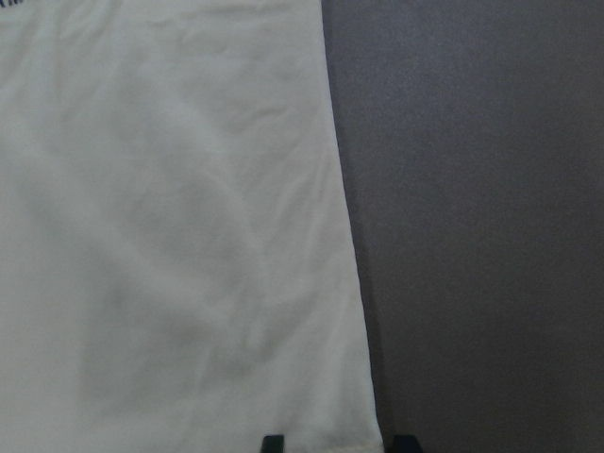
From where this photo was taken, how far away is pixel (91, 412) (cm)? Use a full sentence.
From the viewpoint of this photo, pixel (91, 412) is 15.8 cm away.

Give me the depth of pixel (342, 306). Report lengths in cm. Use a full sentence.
Pixel (342, 306) sits 16.5 cm from the camera.

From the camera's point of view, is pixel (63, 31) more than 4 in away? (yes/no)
Yes

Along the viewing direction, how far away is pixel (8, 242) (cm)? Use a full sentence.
From the viewpoint of this photo, pixel (8, 242) is 17.8 cm away.

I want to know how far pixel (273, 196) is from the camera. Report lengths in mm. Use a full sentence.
Pixel (273, 196) sits 181 mm from the camera.

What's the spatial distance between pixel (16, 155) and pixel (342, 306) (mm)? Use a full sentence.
Pixel (16, 155) and pixel (342, 306) sit about 154 mm from each other.

